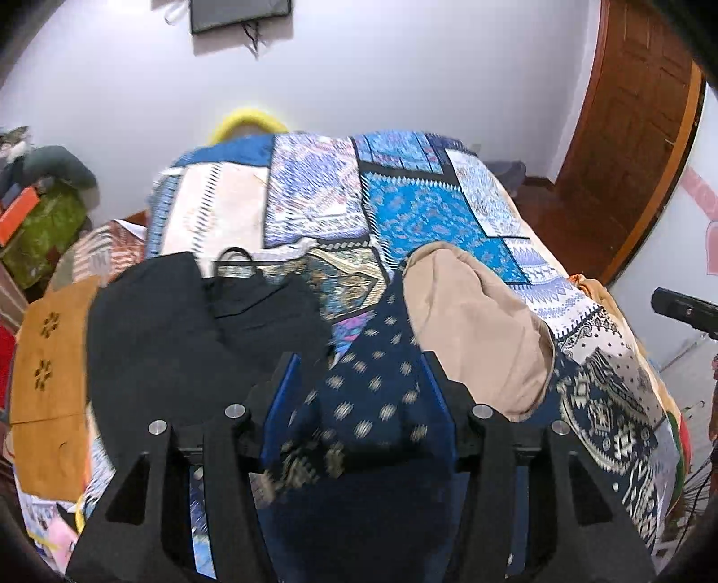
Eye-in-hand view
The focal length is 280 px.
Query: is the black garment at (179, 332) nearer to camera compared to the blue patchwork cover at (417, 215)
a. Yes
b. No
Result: a
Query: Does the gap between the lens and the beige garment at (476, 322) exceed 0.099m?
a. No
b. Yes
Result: b
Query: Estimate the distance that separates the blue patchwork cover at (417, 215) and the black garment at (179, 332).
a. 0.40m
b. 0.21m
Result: a
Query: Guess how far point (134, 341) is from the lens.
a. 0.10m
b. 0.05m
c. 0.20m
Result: c
